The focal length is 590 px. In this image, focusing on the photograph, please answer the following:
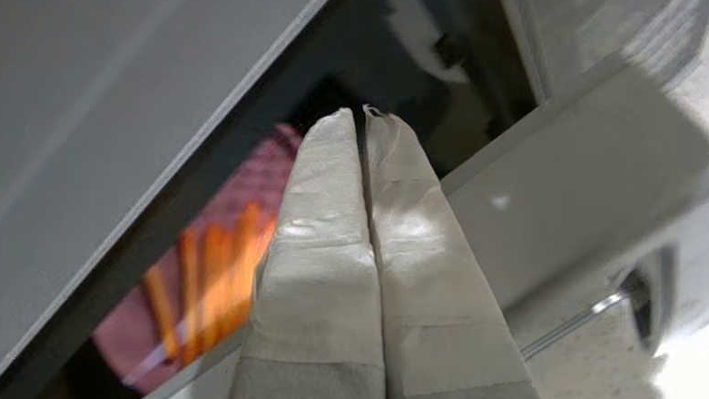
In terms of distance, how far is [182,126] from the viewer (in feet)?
0.494

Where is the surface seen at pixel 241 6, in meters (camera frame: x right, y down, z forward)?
(-0.030, -0.051, 0.150)

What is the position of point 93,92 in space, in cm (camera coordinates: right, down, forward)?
(-7.7, -3.2, 16.5)

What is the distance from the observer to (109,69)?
6.46 inches

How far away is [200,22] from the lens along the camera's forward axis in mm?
154

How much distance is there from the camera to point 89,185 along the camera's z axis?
15.9 centimetres

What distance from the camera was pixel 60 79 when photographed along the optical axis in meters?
0.171

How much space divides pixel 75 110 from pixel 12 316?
0.206 feet

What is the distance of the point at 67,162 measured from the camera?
16.4 cm

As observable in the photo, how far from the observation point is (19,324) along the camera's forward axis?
0.162 m

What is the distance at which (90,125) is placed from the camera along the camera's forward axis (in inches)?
6.40

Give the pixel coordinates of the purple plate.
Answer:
(132, 330)

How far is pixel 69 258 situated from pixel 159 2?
7.7cm
